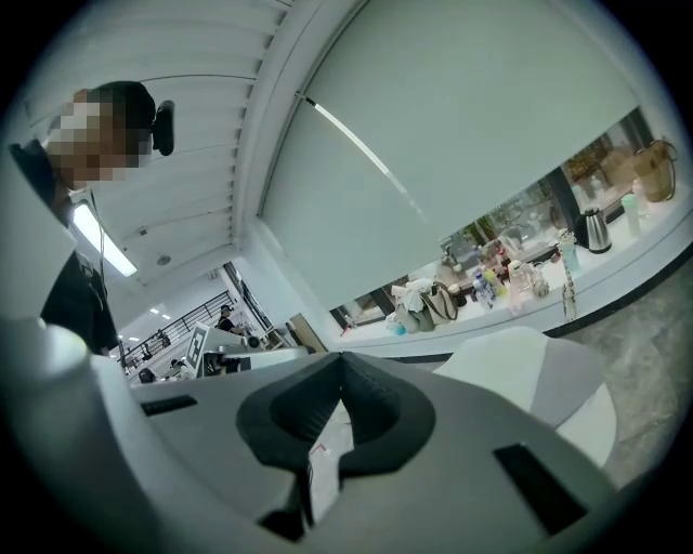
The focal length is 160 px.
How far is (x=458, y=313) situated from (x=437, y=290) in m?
0.25

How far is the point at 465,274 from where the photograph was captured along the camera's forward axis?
1.15 meters

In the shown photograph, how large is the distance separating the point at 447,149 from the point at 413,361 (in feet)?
5.02

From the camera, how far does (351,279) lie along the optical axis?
151.9 cm

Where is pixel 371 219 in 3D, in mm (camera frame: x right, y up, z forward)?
(180, 398, 1126)

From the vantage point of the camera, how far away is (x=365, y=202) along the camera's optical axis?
1101mm

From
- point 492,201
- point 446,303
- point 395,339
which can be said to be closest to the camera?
point 492,201

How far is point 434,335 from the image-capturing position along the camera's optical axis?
1.02 metres

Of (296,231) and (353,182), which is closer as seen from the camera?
(353,182)

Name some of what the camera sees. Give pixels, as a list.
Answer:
- chair (530,369)

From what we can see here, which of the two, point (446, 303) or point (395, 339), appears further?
point (395, 339)

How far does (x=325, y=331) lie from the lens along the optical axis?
2.03 m

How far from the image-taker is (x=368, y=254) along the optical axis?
128.1cm

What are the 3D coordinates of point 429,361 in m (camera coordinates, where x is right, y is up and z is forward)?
(0.657, -0.697, 1.128)

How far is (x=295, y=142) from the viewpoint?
1241mm

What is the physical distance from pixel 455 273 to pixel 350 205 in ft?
3.28

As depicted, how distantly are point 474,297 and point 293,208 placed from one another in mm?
1789

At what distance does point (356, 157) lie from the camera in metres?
0.98
